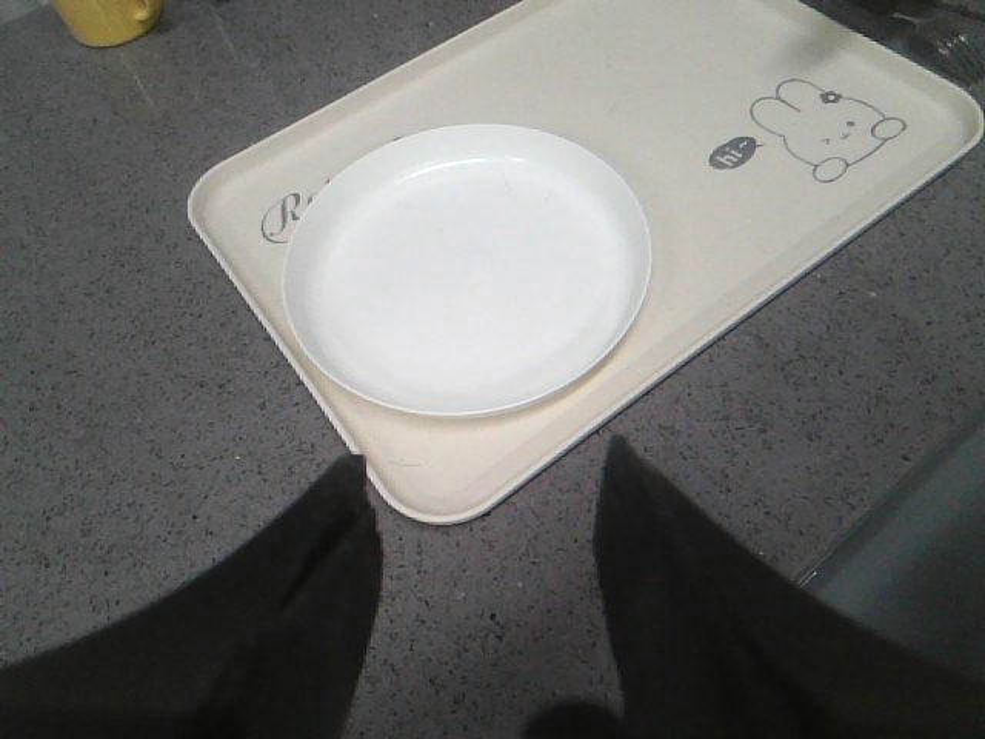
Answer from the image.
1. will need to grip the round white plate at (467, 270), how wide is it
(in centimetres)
~18.1cm
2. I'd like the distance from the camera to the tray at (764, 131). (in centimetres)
~42.5cm
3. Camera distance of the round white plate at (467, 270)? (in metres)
~0.389m
